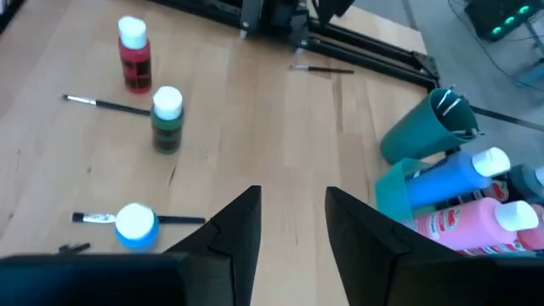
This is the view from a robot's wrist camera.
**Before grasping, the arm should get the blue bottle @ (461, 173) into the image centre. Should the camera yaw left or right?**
right

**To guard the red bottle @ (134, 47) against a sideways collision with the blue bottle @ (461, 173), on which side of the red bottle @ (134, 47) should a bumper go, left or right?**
right

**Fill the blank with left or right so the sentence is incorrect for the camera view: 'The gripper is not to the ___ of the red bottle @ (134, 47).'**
right

